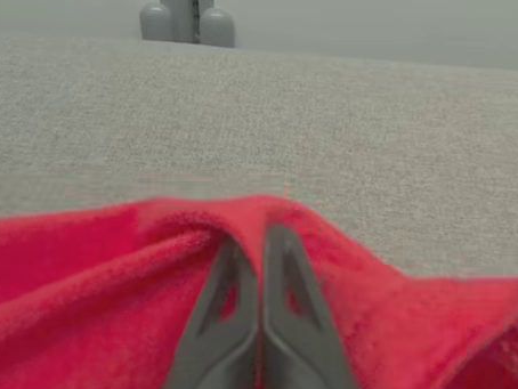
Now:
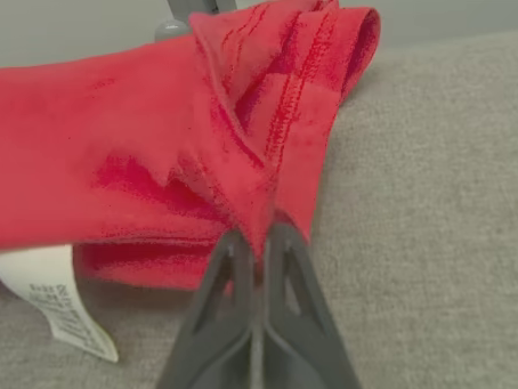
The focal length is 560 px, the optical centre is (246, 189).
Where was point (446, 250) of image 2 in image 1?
[319, 148]
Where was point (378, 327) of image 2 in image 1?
[274, 174]
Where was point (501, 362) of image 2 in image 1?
[332, 195]
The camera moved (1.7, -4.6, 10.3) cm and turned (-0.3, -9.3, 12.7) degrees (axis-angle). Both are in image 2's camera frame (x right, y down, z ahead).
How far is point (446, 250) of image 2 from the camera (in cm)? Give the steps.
Match in image 1: (319, 148)
Lens distortion: small
With the camera's turn undone = (319, 148) rotated by (0.3, 9.3, -12.7) degrees = (402, 118)
Shift in y = 118 - 250 = -132 px
Pixels from centre = 118 - 189 = -71 px
Depth = (focal length · move down - pixels from centre · move ahead) / shift = (560 · (-4.6) - (-71) · 10.3) / (-132) = (-2576 - (-731.3)) / (-132) = -1844.7 / (-132) = 14.0 cm
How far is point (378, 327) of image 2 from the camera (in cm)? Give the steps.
Match in image 1: (274, 174)
Lens distortion: small
With the camera's turn undone = (274, 174) rotated by (0.3, 9.3, -12.7) degrees = (361, 155)
Shift in y = 155 - 327 = -172 px
Pixels from centre = 155 - 189 = -34 px
Depth = (focal length · move down - pixels from centre · move ahead) / shift = (560 · (-4.6) - (-34) · 10.3) / (-172) = (-2576 - (-350.2)) / (-172) = -2225.8 / (-172) = 12.9 cm
